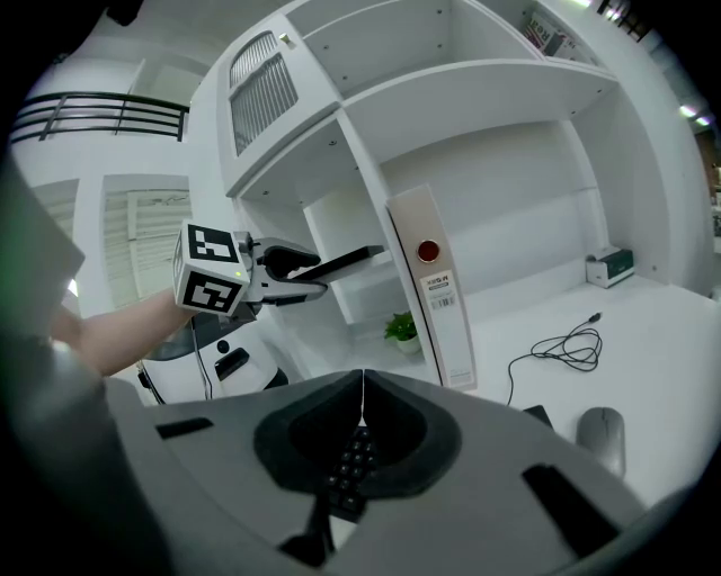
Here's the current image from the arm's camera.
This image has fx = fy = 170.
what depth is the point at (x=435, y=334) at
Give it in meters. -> 0.236 meters or so.
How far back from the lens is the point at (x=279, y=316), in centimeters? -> Approximately 33.5 centimeters.
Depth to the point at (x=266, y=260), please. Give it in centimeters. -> It's about 22.0 centimeters away.
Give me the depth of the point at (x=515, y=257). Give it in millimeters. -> 386 millimeters.
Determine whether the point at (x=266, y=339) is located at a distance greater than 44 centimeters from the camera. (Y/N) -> Y
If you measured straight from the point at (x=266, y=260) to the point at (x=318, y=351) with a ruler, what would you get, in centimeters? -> 27.2 centimeters or so.
